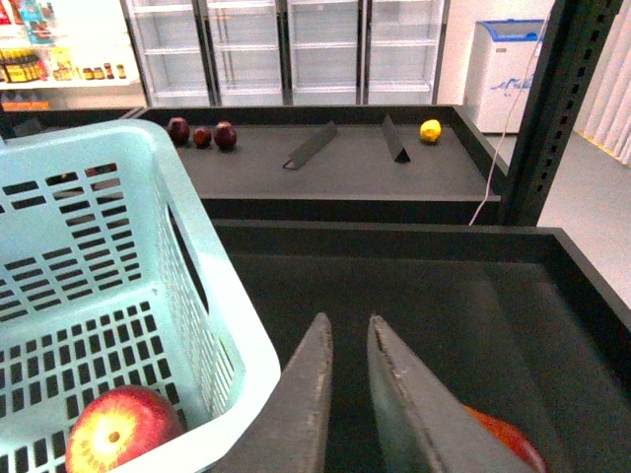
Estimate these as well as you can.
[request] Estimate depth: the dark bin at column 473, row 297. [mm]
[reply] Approx. 699 millimetres
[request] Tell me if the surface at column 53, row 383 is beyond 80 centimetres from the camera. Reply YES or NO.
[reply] NO
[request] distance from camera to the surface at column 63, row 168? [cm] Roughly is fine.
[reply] Approx. 33 centimetres
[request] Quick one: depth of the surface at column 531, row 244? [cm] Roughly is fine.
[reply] Approx. 76 centimetres
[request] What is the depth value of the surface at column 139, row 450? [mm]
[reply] Approx. 256 millimetres
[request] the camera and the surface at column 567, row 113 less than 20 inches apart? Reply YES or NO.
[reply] NO
